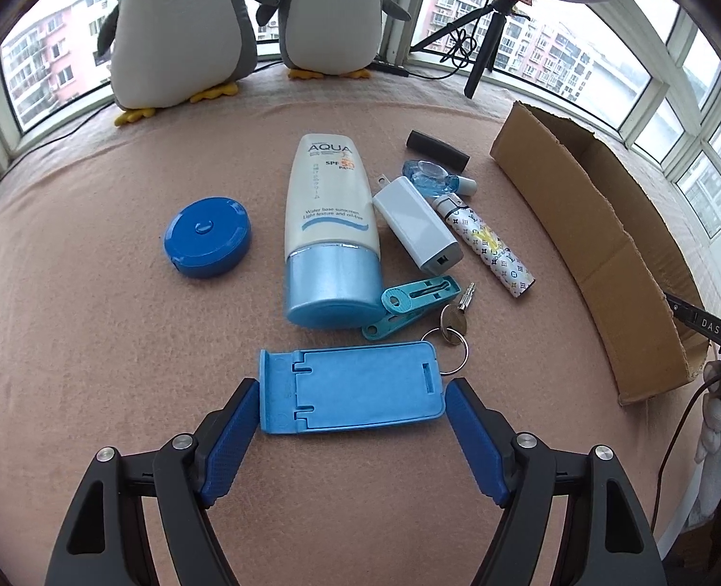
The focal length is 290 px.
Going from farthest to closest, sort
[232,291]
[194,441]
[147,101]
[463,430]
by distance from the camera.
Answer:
[147,101] → [232,291] → [463,430] → [194,441]

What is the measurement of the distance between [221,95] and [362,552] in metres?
0.392

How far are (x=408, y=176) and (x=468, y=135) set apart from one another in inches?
5.35

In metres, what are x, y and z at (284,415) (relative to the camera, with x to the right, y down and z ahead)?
(-0.030, 0.048, 0.107)

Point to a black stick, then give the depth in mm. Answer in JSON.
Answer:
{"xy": [436, 146], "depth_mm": 206}

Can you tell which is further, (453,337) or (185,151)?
(185,151)

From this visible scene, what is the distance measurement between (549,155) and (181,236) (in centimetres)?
24.9

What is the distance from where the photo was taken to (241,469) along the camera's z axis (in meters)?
0.098

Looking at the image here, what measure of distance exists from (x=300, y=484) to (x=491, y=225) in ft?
0.634

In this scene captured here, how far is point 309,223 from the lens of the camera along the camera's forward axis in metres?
0.129

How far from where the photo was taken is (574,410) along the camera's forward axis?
13.2cm

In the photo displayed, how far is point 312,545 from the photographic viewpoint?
8.7cm

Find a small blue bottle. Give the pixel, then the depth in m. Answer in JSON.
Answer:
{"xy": [432, 176], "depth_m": 0.180}

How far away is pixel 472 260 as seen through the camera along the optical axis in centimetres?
16.9

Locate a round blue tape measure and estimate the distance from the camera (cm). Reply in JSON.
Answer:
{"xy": [207, 237], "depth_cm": 13.3}

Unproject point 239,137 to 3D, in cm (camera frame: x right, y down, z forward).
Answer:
(-9.5, -12.5, 19.8)

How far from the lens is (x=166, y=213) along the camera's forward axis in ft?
0.501

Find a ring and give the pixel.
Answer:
[452,323]

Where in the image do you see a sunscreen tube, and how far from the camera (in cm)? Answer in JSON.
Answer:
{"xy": [327, 225], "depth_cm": 12.8}

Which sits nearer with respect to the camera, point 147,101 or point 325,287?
point 325,287

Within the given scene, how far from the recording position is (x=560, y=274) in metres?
0.180

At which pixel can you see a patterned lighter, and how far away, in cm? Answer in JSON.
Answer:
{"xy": [492, 249], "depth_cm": 16.3}

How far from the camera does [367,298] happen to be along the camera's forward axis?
116mm
